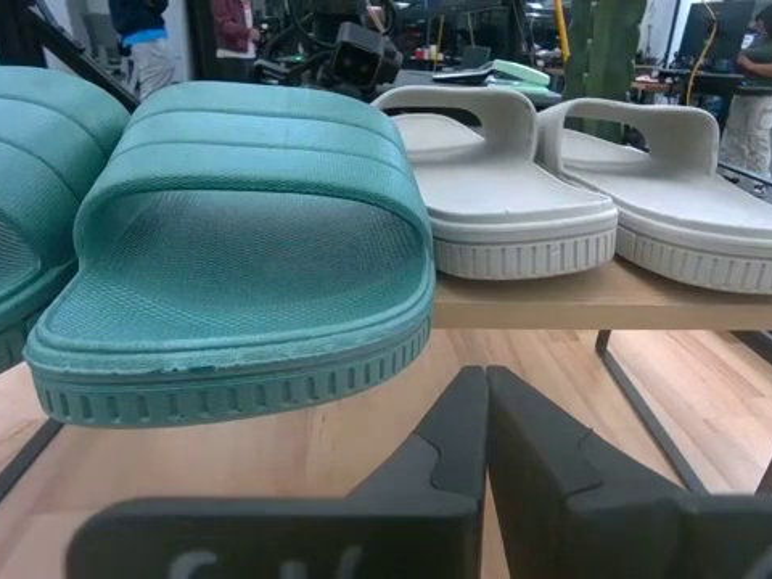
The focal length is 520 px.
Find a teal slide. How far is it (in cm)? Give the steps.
Location: (240, 311)
Endpoints: (78, 254), (430, 254)
Size in pixels = 430 - 78 = 352 px
Actual size ≈ 9.4 cm
Distance from the camera = focal length * actual size / size in pixels = 520 * 9.4 / 352 = 13.9 cm
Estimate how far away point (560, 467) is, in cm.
6.4
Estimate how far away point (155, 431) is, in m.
0.32
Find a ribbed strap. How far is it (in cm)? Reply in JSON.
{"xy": [679, 131], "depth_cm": 29.6}
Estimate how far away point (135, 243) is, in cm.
14.4
